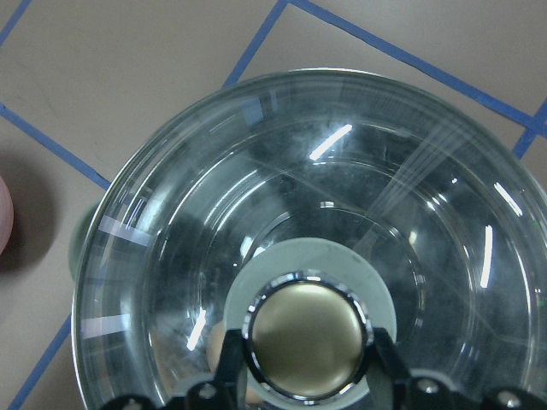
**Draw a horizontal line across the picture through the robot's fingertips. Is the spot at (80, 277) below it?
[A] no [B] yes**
A

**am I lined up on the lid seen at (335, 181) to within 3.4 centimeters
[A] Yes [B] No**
B

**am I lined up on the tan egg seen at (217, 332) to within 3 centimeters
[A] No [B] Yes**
A

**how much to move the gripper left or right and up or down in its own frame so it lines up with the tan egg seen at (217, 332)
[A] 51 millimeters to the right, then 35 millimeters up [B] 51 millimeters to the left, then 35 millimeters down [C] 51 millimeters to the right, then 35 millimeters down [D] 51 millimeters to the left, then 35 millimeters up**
B

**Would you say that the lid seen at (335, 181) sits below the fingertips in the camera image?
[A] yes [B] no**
B

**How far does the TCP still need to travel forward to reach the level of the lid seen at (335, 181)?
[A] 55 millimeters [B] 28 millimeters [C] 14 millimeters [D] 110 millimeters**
D

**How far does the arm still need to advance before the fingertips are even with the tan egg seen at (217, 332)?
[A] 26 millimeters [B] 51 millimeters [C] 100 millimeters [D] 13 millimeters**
C

